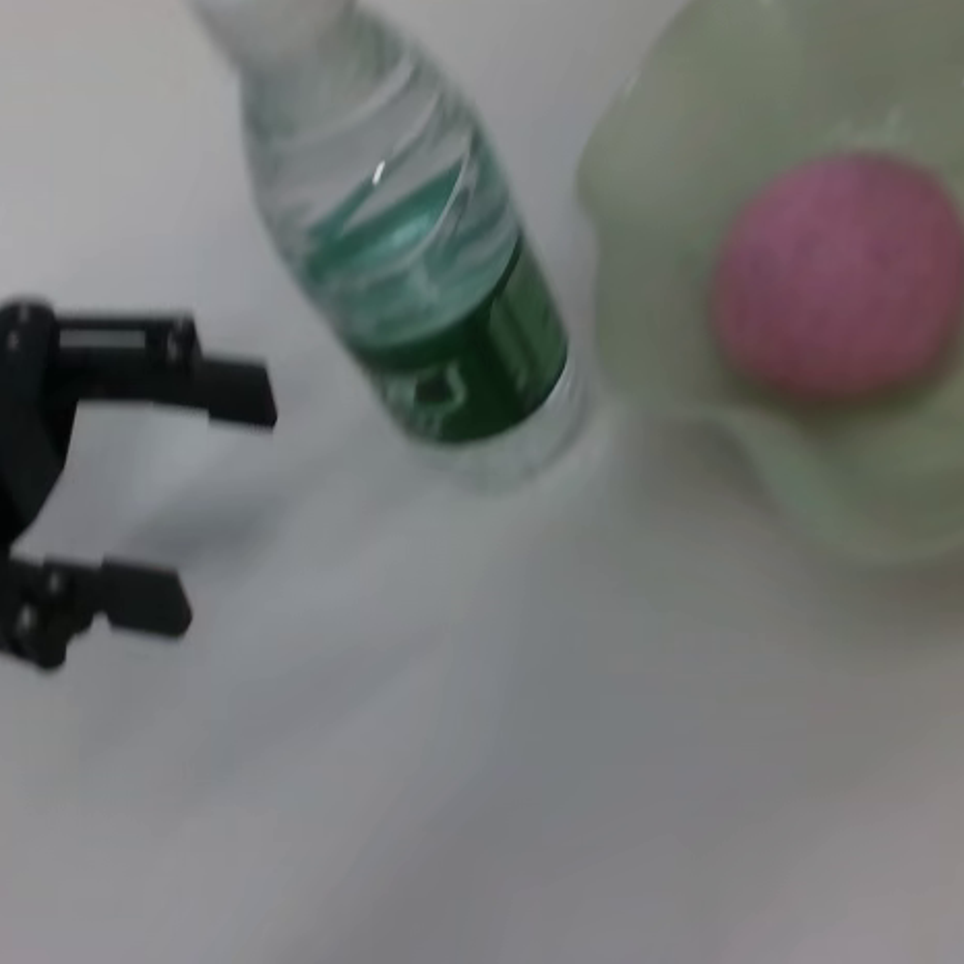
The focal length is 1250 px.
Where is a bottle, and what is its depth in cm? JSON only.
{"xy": [379, 183], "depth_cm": 27.9}
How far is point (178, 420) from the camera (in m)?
0.436
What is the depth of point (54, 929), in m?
0.360
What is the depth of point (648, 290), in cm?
34.0
